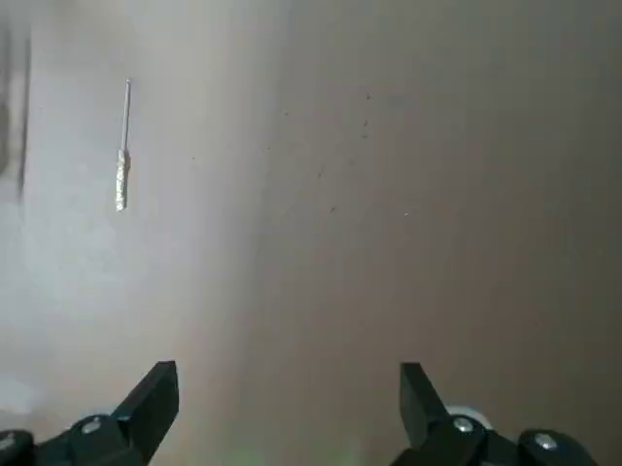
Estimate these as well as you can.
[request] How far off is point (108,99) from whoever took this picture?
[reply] 56.1 cm
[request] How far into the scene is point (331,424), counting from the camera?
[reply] 63.1 cm
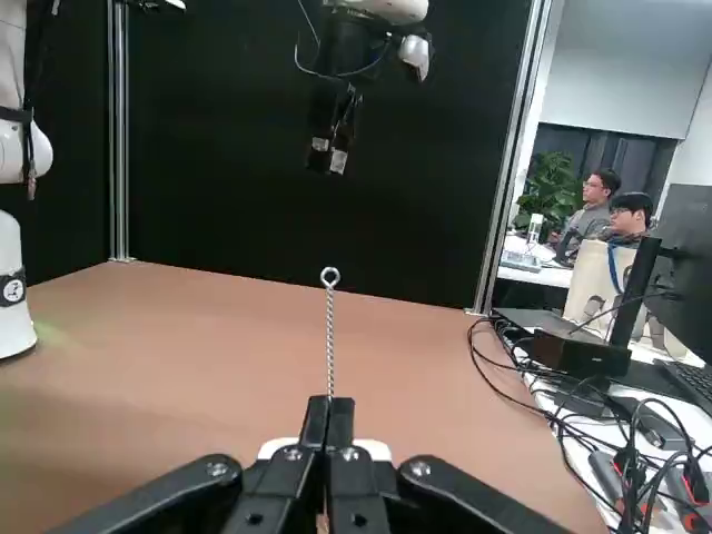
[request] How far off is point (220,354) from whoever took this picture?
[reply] 86.3 cm
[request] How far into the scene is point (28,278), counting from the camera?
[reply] 107.3 cm
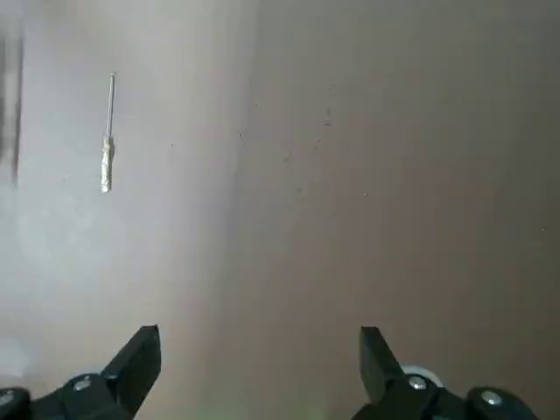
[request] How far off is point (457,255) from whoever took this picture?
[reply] 58.4 cm
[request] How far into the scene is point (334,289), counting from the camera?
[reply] 59.7 cm
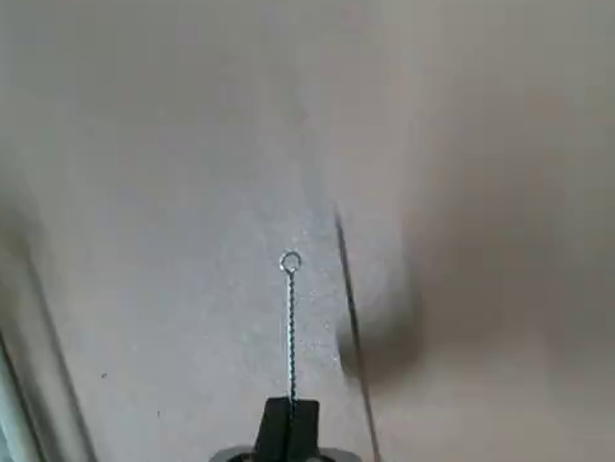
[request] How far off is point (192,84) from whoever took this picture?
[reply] 16.9 cm
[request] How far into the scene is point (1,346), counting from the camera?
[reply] 25.9 cm
